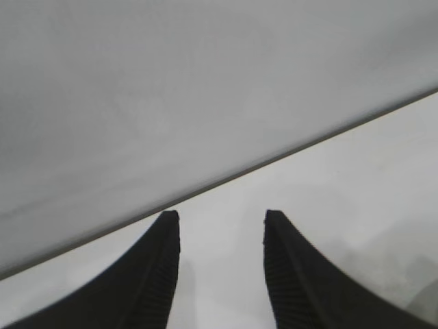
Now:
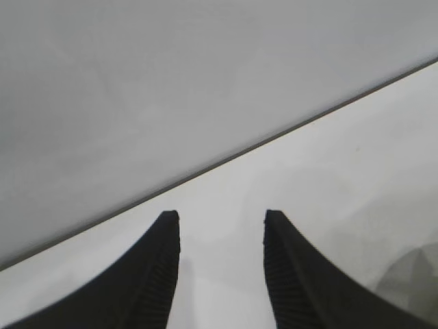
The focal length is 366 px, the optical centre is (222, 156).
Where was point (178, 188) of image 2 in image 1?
[181, 204]
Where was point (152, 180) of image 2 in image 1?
[154, 195]
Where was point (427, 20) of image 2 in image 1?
out of view
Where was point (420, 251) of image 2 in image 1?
out of view
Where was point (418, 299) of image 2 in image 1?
out of view
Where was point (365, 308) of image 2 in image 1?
on the gripper
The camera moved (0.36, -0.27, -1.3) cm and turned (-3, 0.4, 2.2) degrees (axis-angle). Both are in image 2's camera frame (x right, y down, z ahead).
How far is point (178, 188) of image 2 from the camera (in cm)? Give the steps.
Same point in image 1: (181, 204)
Lens distortion: small
Corrected for the turn = (181, 204) rotated by (3, -0.4, -2.2) degrees = (180, 186)
Parallax in x = 180 − 178 = 2 px, too small to triangulate
Estimated depth ≈ 35.4 cm
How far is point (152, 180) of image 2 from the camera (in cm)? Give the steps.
Same point in image 1: (154, 195)
Lens distortion: small
Corrected for the turn = (154, 195) rotated by (3, -0.4, -2.2) degrees = (153, 178)
Parallax in y = 178 − 180 = -2 px, too small to triangulate
Estimated depth ≈ 35.0 cm
